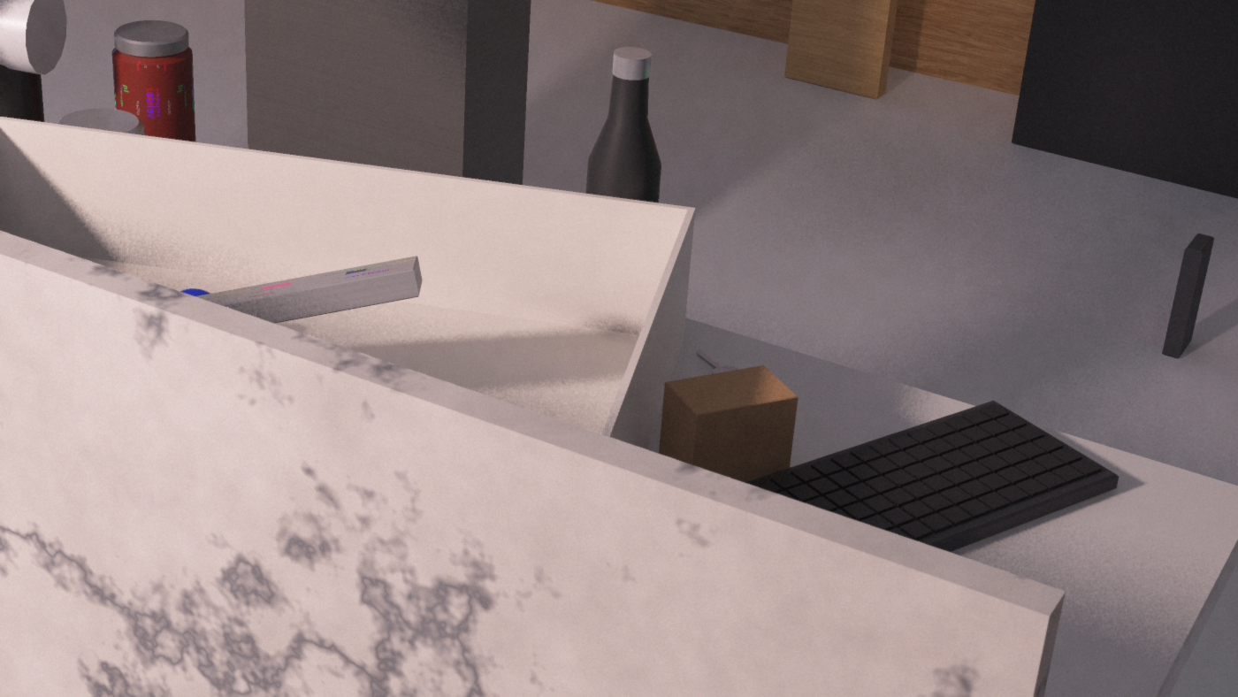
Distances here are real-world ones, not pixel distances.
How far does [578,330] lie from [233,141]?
2.89 metres

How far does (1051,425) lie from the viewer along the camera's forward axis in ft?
11.21

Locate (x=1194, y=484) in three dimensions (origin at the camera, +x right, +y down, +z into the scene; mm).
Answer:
(430, 101, 1454)

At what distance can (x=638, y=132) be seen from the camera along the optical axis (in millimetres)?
1550

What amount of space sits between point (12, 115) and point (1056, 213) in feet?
9.71

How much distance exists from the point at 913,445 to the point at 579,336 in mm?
304

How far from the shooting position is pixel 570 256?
1.58 m

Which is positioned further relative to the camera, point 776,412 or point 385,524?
point 776,412

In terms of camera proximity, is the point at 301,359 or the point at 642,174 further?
the point at 642,174

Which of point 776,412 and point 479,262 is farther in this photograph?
point 479,262

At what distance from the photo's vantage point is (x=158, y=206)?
163.3 cm

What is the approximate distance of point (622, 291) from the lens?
159.1 cm

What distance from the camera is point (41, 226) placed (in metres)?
1.66

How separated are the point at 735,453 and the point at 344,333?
1.205ft

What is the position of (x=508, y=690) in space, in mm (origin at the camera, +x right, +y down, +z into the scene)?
(-51, 158, 902)

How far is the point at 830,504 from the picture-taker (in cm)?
136.3

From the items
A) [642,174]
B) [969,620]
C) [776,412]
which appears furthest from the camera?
[642,174]

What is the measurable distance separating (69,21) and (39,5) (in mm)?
3454

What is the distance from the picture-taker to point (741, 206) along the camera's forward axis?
13.764 feet

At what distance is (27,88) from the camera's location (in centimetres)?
172.2

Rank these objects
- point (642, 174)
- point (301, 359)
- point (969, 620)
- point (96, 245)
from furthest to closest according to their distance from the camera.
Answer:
point (96, 245), point (642, 174), point (301, 359), point (969, 620)

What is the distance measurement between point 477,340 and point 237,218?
23.2 centimetres

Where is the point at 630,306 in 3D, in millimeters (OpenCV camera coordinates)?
(9, -34, 1596)
